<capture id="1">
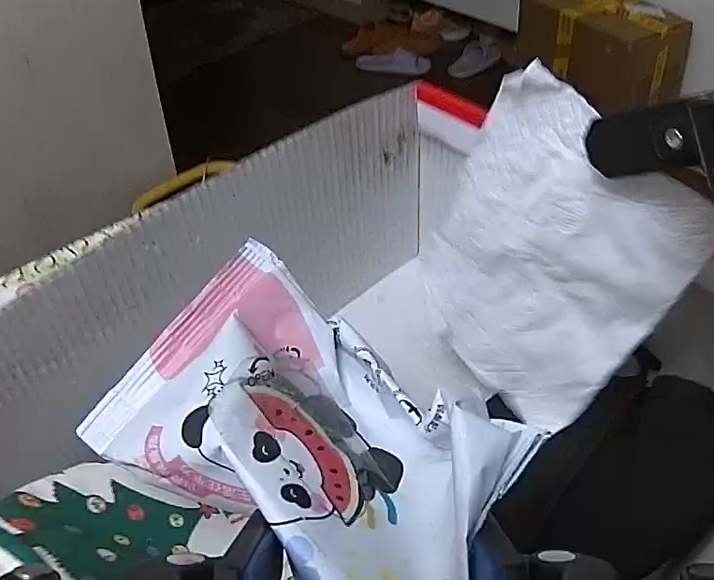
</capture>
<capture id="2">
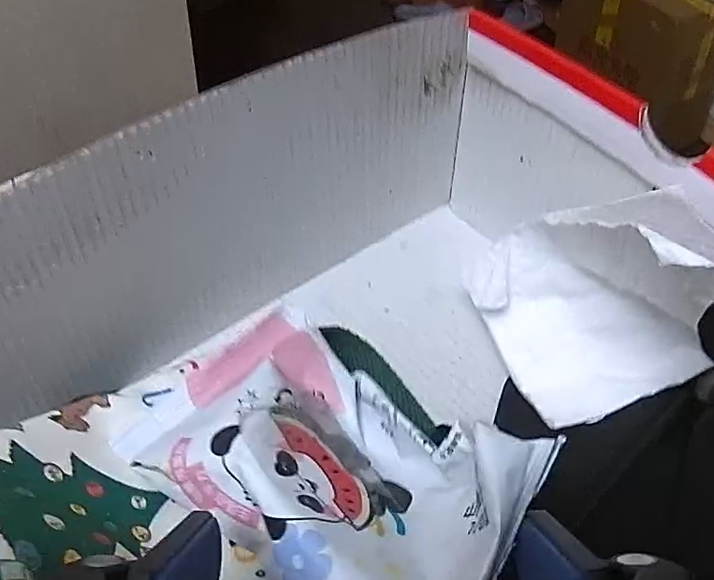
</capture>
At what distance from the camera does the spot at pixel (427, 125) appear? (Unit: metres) 0.299 meters
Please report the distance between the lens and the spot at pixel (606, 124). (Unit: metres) 0.240 meters
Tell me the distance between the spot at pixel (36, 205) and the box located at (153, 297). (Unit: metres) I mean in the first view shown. 0.988 meters
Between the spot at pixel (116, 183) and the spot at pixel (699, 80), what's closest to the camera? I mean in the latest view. the spot at pixel (116, 183)
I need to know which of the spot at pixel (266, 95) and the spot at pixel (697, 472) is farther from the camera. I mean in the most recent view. the spot at pixel (266, 95)
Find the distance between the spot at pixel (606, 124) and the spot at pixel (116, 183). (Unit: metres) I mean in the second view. 0.171 meters
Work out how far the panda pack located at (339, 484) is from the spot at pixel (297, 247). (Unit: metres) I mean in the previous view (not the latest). 0.179 meters
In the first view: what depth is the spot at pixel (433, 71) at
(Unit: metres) 2.182 meters
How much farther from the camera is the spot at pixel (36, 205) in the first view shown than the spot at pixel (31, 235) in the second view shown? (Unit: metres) 0.918 meters
